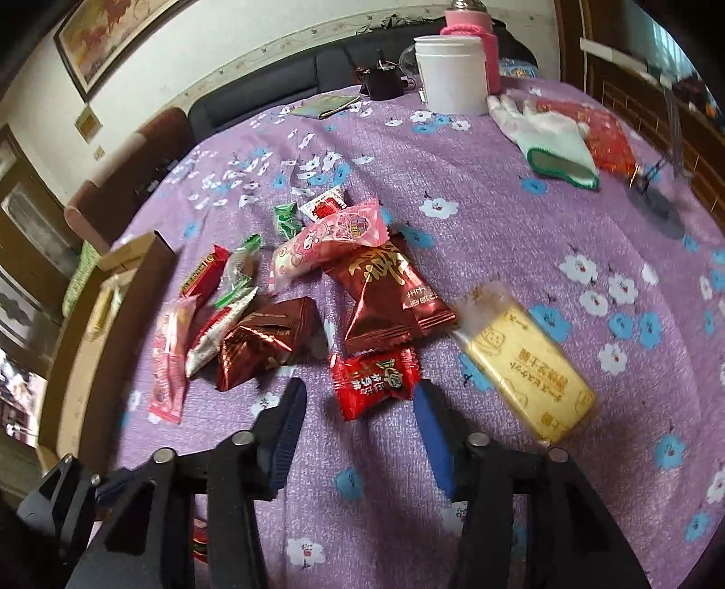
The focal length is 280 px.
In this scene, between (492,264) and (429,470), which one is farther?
(492,264)

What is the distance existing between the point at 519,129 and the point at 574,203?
0.10 m

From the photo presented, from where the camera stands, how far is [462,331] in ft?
0.42

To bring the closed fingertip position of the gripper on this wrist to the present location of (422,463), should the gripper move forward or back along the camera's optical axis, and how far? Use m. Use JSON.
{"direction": "back", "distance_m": 0.022}

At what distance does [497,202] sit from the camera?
17.1cm

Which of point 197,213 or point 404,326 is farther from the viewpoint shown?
point 197,213

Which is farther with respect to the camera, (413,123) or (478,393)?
(413,123)

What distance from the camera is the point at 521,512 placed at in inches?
3.22

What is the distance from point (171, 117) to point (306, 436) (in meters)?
1.93

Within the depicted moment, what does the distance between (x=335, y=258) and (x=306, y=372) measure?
0.213 feet

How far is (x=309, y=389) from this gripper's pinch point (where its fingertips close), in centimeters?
2.9

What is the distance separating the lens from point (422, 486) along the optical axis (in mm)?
101

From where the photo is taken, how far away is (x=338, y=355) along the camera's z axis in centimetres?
13.2

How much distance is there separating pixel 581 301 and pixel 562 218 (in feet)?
0.23

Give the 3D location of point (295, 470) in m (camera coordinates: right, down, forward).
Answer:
(-0.031, 0.078, 0.119)

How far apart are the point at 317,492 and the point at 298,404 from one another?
0.05 m

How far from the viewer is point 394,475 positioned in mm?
107

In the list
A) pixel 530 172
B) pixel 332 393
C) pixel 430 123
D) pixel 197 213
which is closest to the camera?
pixel 332 393

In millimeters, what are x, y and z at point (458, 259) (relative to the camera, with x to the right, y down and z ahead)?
(60, -31, 156)

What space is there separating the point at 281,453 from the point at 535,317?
13.4 centimetres

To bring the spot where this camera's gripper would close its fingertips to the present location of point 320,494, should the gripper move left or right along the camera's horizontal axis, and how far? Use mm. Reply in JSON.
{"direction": "left", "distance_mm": 19}

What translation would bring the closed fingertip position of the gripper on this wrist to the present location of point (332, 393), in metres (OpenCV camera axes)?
(-0.014, 0.004, 0.006)

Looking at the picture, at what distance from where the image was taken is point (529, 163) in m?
0.17

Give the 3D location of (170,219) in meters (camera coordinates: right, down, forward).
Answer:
(-0.267, -0.133, 0.313)

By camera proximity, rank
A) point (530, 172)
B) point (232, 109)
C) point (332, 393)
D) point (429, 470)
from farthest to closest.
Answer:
point (232, 109)
point (530, 172)
point (332, 393)
point (429, 470)

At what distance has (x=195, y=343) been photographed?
0.495ft

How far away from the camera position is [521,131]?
19.0 centimetres
